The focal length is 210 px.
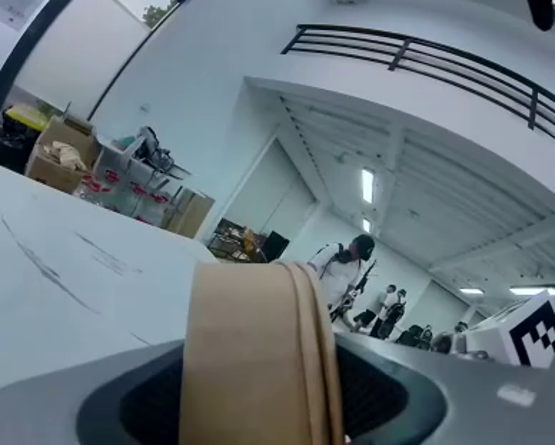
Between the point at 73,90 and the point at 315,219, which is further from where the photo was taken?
the point at 315,219

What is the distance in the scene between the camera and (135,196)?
5.818 ft

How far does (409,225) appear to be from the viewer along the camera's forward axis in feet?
13.95

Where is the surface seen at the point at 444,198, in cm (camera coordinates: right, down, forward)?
(237.8, -36.7, 272.2)

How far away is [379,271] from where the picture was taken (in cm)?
507.7

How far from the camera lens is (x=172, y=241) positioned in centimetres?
51.3

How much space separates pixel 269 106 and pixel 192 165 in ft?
5.14

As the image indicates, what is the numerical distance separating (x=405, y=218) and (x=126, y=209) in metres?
4.68

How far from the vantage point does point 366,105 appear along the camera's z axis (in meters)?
1.88

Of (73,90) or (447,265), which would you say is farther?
(447,265)

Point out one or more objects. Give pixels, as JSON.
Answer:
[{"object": "container", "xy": [259, 431]}]

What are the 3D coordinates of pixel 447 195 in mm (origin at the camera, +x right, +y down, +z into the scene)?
(2348, -396, 2626)

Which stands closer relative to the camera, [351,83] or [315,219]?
[351,83]

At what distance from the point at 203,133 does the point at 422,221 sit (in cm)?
402.2

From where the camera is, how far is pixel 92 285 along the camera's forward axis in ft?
0.66

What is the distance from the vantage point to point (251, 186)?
395.0 centimetres

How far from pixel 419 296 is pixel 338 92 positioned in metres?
4.96

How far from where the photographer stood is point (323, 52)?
2.44 m
